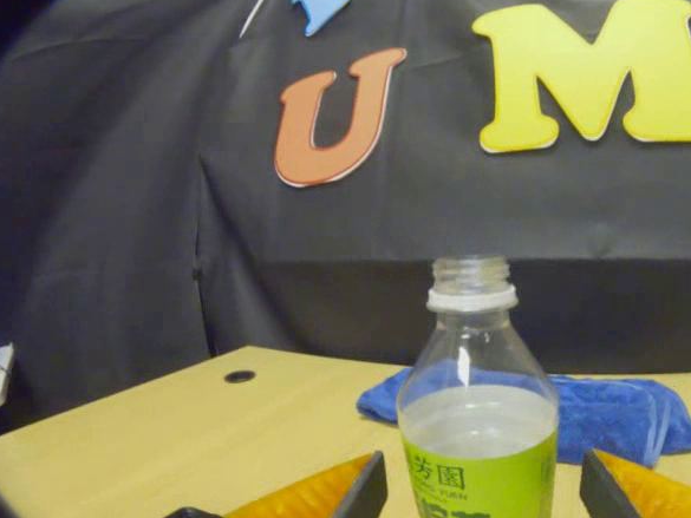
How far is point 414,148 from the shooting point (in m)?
0.579

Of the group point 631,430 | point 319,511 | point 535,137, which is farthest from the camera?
point 535,137

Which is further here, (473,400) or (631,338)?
(631,338)

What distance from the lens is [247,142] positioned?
0.920 metres

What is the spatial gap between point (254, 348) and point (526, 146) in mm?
684

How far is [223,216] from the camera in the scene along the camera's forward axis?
948mm

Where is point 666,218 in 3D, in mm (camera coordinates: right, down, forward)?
(362, -66, 323)

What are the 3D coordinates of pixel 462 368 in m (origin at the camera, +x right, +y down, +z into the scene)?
(0.035, 0.039, 0.111)

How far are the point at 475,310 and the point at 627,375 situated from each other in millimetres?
447

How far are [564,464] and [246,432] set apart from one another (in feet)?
1.129

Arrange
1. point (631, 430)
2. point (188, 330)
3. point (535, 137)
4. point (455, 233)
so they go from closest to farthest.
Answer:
1. point (631, 430)
2. point (535, 137)
3. point (455, 233)
4. point (188, 330)

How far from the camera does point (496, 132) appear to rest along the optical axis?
1.586 ft

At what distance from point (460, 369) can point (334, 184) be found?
0.616 m

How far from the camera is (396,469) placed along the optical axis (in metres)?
0.285

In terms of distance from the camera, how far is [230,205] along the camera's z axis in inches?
36.06

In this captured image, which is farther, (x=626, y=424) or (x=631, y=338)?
(x=631, y=338)

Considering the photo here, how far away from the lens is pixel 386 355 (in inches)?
24.60

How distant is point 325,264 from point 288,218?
15.5 centimetres

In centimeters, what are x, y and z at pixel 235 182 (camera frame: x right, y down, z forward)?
(-28.8, -21.4, 91.7)

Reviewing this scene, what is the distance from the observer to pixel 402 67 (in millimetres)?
618

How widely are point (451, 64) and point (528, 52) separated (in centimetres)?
13.4

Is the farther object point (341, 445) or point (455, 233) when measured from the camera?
point (455, 233)

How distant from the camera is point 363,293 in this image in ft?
2.104
